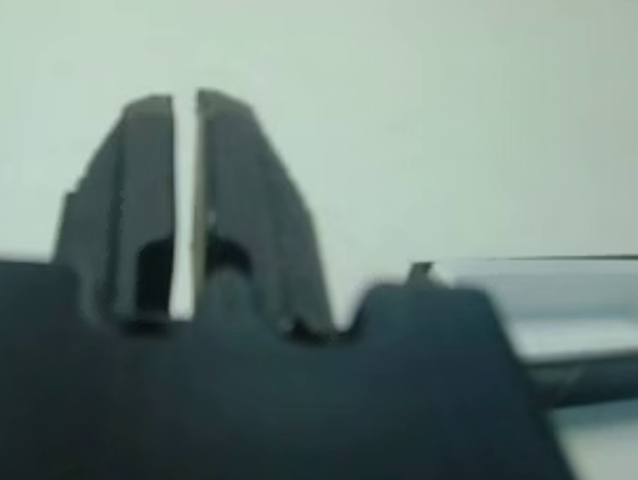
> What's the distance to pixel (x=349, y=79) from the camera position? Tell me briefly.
43.8 centimetres or so.
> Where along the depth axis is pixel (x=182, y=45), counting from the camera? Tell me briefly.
About 42.4 centimetres from the camera.
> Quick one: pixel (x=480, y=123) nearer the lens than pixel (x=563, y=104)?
Yep.
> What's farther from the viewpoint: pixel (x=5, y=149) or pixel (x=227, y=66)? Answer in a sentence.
I'd go with pixel (x=227, y=66).
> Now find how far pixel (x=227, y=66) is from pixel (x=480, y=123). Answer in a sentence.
That's roughly 16.5 centimetres.
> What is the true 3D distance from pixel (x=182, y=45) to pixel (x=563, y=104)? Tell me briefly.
About 27.7 centimetres, straight-line.
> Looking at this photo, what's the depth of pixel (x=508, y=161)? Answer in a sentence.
It's roughly 37.9 centimetres from the lens.
